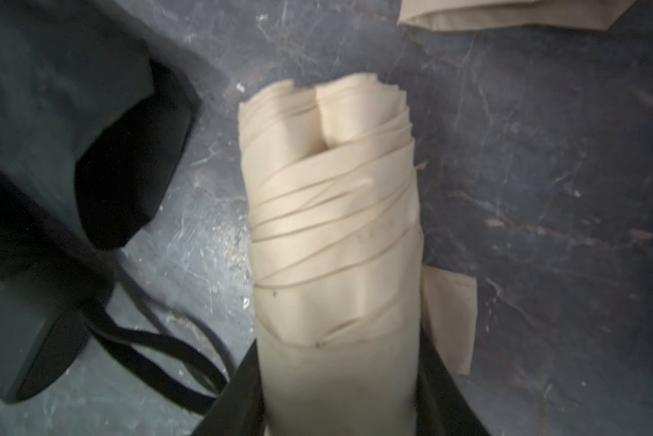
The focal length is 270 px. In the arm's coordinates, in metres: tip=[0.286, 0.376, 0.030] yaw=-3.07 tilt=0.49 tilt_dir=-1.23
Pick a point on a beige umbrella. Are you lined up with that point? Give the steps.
Beige umbrella: at (331, 211)
Where the gripper would land: (341, 316)
Error right in the image ≈ 0.003 m
Error up in the image ≈ 0.045 m
Image right, in the arm's axes = (cos(yaw), sin(yaw)) = (cos(-3.07), sin(-3.07)) = (-0.997, -0.072)
Image up, in the arm's axes = (-sin(yaw), cos(yaw)) = (0.072, -0.997)
Move = error right × image right + error up × image up = 0.003 × (-0.997, -0.072) + 0.045 × (0.072, -0.997) = (0.000, -0.045) m
Target = tip + move = (0.286, 0.376) + (0.000, -0.045) = (0.286, 0.331) m
Distance to move = √(0.000² + (-0.045)²) = 0.045 m
Lined up (within 0.02 m)? 0.045 ≥ 0.02, so no
